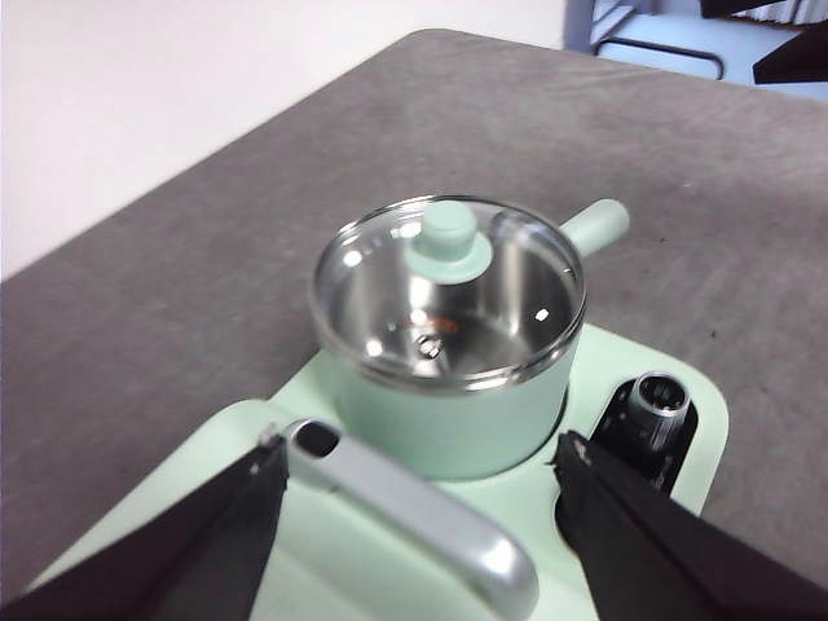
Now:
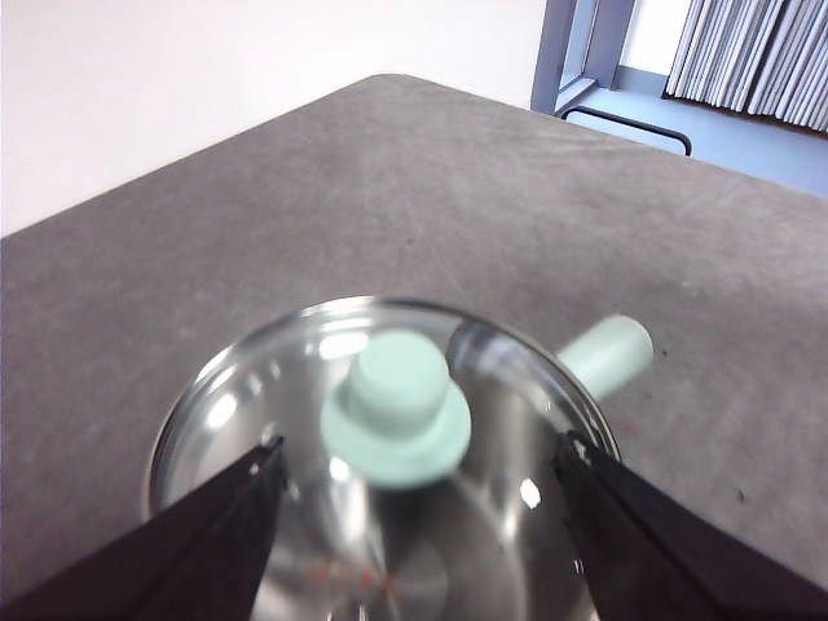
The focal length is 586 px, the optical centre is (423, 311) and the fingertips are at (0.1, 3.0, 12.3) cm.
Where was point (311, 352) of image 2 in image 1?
[395, 233]
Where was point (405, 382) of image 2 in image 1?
[452, 224]
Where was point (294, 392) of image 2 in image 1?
[385, 254]
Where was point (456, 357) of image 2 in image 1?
[486, 227]
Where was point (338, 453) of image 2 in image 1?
[415, 272]
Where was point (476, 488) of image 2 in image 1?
[496, 318]
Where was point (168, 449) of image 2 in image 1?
[324, 271]
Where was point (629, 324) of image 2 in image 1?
[612, 205]
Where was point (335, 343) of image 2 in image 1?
[410, 228]
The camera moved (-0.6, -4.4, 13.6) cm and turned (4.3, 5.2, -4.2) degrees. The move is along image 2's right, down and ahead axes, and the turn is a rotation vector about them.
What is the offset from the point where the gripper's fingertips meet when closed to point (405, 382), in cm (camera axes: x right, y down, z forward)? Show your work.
Same point in image 1: (452, 224)
Lens distortion: small
Without the rotation = (452, 224) rotated by (-4.3, -5.2, 4.2) degrees = (403, 269)
Disparity in y = 269 - 382 = -113 px
Pixels from centre = 269 - 311 = -42 px
Depth = (focal length · move down - pixels from centre · move ahead) / disparity = (586 · (-4.4) - (-42) · 13.6) / (-113) = (-2578.4 - (-571.2)) / (-113) = -2007.2 / (-113) = 17.8 cm
Right of the camera = (x - centre x) · depth / focal length = (405 - 423) · 17.8 / 586 = -0.5 cm
Down from the camera = (y - centre y) · depth / focal length = (382 - 311) · 17.8 / 586 = 2.2 cm
Offset = (right, down, depth) - fingertips = (-0.5, 2.2, 17.8) - (0.1, 3.0, 12.3) = (-0.6, -0.8, 5.5) cm
Between the fingers? no
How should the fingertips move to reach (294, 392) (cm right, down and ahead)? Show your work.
Same point in image 1: (385, 254)
Lens distortion: small
Without the rotation = (385, 254) rotated by (-4.3, -5.2, 4.2) degrees = (334, 293)
Disparity in y = 293 - 392 = -99 px
Pixels from centre = 293 - 311 = -18 px
Depth = (focal length · move down - pixels from centre · move ahead) / disparity = (586 · (-4.4) - (-18) · 13.6) / (-99) = (-2578.4 - (-244.8)) / (-99) = -2333.6 / (-99) = 23.6 cm
Right of the camera = (x - centre x) · depth / focal length = (294 - 423) · 23.6 / 586 = -5.2 cm
Down from the camera = (y - centre y) · depth / focal length = (392 - 311) · 23.6 / 586 = 3.3 cm
Offset = (right, down, depth) - fingertips = (-5.2, 3.3, 23.6) - (0.1, 3.0, 12.3) = (-5.3, 0.3, 11.3) cm
Between the fingers? no
